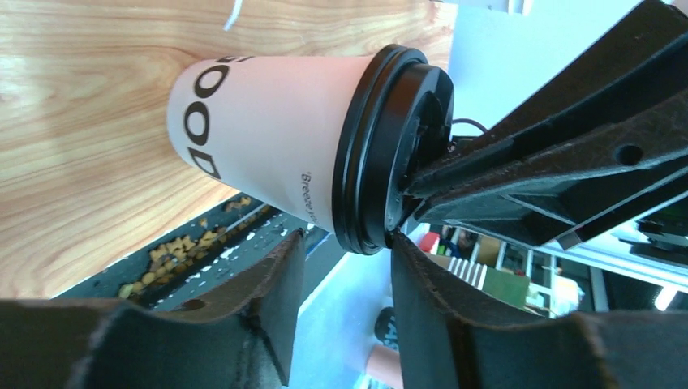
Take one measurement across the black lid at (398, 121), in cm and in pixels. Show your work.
Physical span ≈ 8.1 cm
Endpoints: (363, 252), (418, 51)
Apparent span = √((418 - 363)² + (252 - 51)²) = 208 px
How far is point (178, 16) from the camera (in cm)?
16.1
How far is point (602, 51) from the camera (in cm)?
14.1
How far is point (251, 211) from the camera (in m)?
0.271
